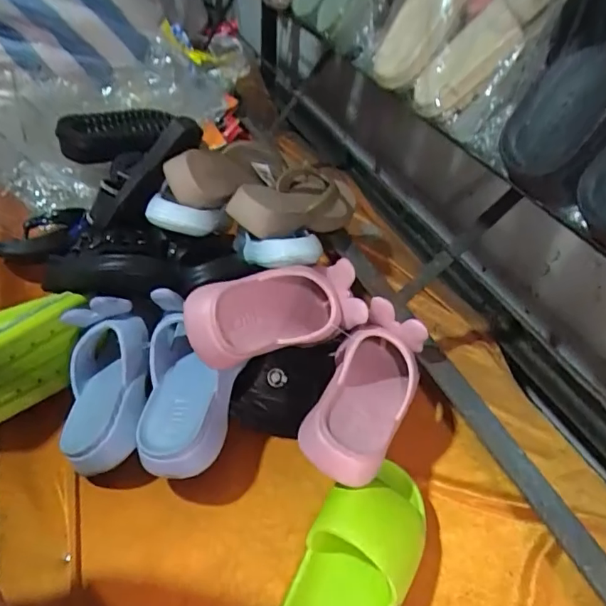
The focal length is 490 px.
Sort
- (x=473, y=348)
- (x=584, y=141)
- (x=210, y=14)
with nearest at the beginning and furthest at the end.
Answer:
(x=584, y=141) < (x=473, y=348) < (x=210, y=14)

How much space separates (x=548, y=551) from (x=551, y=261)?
442 mm

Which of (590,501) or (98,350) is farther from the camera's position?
(98,350)

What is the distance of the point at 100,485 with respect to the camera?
0.54 m

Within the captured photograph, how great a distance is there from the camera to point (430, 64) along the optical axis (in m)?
0.48

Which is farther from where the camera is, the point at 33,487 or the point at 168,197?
the point at 168,197

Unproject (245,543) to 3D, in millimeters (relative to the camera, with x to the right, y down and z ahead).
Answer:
(-59, 250, 509)

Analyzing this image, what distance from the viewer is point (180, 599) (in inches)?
18.41

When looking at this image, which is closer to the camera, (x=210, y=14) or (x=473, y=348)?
(x=473, y=348)

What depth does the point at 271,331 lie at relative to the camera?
0.54 metres

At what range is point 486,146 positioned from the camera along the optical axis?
1.450 ft

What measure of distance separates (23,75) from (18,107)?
0.07 m

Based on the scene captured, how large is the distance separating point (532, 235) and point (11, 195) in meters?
0.92

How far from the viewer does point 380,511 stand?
1.522 feet

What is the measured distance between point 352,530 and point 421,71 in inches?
17.94

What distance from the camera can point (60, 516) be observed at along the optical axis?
0.52m

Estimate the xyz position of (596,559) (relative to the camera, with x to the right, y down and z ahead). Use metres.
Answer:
(0.255, 0.223, 0.426)

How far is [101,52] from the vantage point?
3.659 feet

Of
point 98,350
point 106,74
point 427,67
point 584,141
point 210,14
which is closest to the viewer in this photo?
point 584,141

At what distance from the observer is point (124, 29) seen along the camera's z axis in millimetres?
1127

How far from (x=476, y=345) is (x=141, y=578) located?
1.732ft

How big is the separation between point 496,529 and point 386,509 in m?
0.15

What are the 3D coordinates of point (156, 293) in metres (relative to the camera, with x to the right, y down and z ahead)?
(-0.164, -0.011, 0.546)
